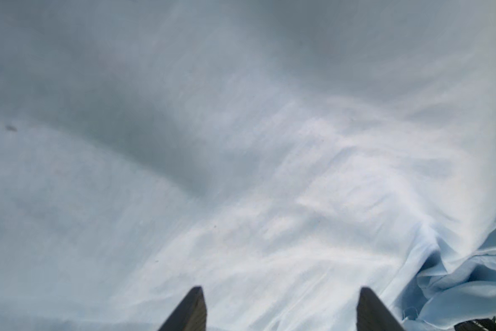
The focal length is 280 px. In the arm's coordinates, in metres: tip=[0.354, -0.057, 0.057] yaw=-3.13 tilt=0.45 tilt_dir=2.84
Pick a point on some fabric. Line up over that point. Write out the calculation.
Fabric: pixel (268, 90)
Spot straight below the gripper: (232, 196)
Error right in the picture ≈ 0.019 m
Error up in the picture ≈ 0.047 m
Picture right, in the arm's axes = (cos(yaw), sin(yaw)) = (cos(-3.13), sin(-3.13)) = (-1.000, -0.012)
Picture up, in the arm's axes = (-sin(yaw), cos(yaw)) = (0.012, -1.000)
Move = error right · picture right + error up · picture up = 0.019 · (-1.000, -0.012) + 0.047 · (0.012, -1.000) = (-0.018, -0.047) m
New position = tip + move = (0.354, -0.057) + (-0.018, -0.047) = (0.336, -0.104) m
Distance to move = √((-0.018)² + (-0.047)²) = 0.050 m
Lined up before moving (within 0.02 m)? 0.050 ≥ 0.02, so no
